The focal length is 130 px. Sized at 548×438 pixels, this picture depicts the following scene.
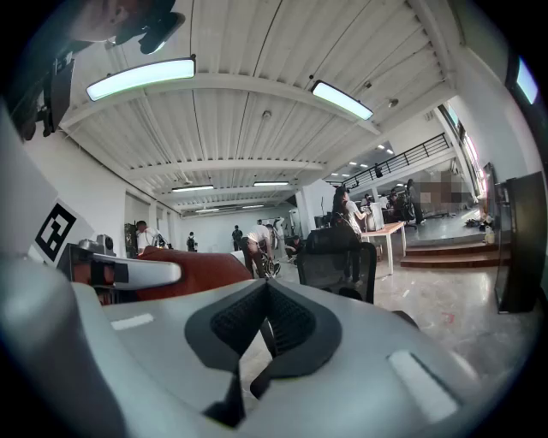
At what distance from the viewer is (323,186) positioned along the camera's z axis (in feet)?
18.597

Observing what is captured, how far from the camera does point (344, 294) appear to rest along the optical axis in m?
0.633

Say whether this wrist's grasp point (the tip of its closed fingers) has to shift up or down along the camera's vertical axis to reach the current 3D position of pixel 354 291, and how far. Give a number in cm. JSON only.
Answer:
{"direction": "down", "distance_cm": 39.2}

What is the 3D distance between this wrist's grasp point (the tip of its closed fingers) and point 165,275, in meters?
0.112

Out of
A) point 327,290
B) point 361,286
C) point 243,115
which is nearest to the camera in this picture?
point 361,286

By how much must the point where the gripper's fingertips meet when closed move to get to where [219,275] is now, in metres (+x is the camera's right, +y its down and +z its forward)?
(-0.059, 0.024, 0.046)

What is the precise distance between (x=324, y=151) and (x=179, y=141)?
3.479m

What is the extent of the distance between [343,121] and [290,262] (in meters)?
3.974

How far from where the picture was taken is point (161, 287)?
0.109 m

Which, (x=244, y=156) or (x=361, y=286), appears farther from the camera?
(x=244, y=156)

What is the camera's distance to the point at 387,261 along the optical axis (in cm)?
208.6

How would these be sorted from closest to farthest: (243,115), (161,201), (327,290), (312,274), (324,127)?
(327,290), (312,274), (243,115), (324,127), (161,201)

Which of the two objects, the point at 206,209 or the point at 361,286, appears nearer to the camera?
the point at 361,286

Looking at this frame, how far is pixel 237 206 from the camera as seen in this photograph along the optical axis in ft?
18.317

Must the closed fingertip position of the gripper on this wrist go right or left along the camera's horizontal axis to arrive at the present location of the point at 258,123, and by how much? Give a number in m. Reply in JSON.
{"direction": "left", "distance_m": 0.213}

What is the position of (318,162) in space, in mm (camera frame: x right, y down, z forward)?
(1577, -1704, 3899)

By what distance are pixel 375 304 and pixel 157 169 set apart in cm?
468.3

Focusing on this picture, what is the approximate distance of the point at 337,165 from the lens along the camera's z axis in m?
3.535

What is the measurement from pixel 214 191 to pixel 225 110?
338.4 centimetres

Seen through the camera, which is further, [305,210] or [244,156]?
[305,210]

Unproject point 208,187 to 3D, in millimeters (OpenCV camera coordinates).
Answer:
(-1875, -833, 3661)

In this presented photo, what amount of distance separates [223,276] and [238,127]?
8.510ft

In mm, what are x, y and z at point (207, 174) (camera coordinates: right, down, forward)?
(-1872, -1204, 3552)

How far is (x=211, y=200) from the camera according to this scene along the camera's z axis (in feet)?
17.503

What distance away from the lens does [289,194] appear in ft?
19.088

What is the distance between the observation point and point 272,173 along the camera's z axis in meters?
4.245

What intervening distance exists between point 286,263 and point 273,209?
9.166ft
